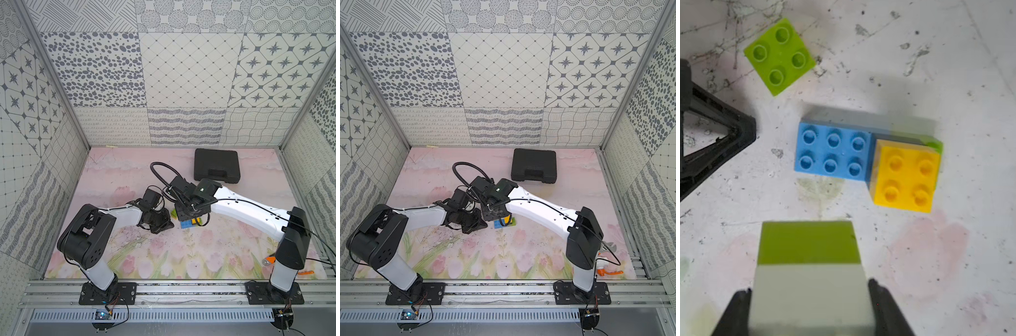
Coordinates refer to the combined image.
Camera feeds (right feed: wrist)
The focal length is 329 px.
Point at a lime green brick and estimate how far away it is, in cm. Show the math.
Pixel: (805, 243)
Edge pixels: (759, 243), (857, 242)
Size in the image = sqrt((857 - 759)**2 + (243 - 242)**2) = 98 px
True size ~ 3.1 cm
Distance = focal length * true size / size in the image = 329 * 3.1 / 98 = 10.4 cm
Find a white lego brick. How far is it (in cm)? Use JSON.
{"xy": [810, 295], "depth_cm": 8.7}
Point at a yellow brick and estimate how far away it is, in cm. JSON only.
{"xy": [906, 177], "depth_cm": 17.8}
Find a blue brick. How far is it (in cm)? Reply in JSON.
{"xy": [832, 152], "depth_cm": 21.9}
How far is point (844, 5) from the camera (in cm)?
22.4
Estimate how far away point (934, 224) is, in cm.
24.2
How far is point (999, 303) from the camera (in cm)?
24.9
